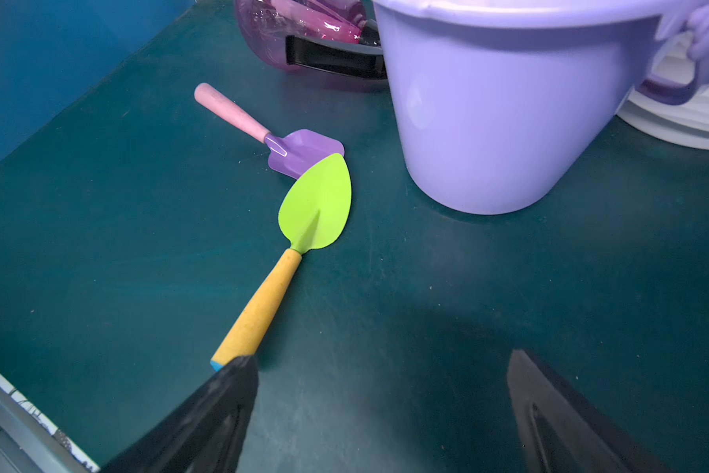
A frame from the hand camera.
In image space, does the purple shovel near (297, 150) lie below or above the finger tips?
In the photo, the purple shovel near (297, 150) is above the finger tips.
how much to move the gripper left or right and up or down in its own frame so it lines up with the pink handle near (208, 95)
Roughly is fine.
The sideways and vertical offset from the gripper's axis to the pink handle near (208, 95) is 21 cm to the left and 8 cm up.
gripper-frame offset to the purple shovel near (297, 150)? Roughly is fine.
10 cm to the left, 2 cm up and 28 cm forward to get there.
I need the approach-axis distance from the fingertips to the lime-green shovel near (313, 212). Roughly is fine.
Looks like 20 cm.
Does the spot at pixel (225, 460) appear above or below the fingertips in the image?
In the image, the spot at pixel (225, 460) is below the fingertips.
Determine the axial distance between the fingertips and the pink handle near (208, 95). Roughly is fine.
30 cm more.
